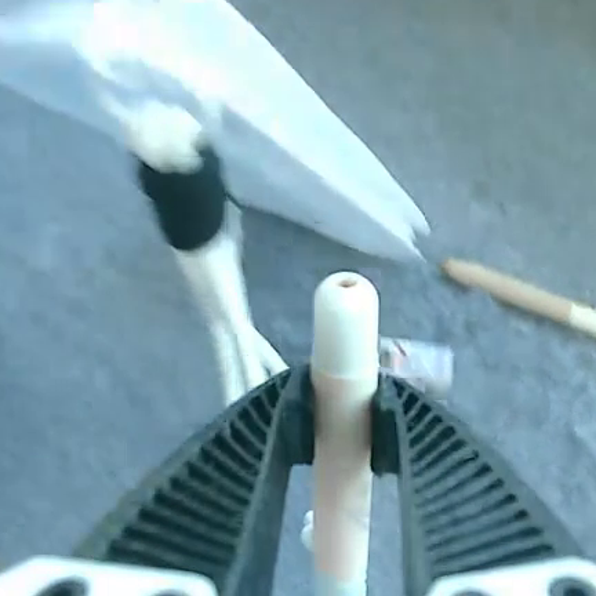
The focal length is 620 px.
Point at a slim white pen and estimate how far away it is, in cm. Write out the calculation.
Position in the image: (344, 378)
Endpoints: (314, 435), (371, 435)
Apparent size = 371 - 314 = 57 px
Physical size ≈ 1.2 cm
Distance from the camera = focal length × physical size / apparent size = 620 × 1.2 / 57 = 13.1 cm
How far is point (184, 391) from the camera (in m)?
0.282
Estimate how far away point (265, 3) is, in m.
0.429
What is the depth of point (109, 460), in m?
0.265
